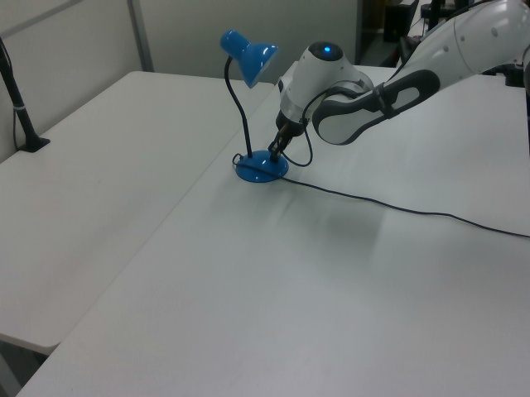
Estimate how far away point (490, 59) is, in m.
0.860
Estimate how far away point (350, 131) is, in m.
0.994
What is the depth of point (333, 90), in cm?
103.4
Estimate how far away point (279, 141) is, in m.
1.202
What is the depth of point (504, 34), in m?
0.826
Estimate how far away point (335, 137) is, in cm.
101.0
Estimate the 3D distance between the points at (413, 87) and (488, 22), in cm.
15.4
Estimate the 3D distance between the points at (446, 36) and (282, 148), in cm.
48.6
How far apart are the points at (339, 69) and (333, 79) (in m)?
0.027
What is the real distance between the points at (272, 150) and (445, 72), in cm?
44.4
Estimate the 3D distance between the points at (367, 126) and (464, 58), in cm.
20.9
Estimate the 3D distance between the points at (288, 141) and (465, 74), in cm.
44.5
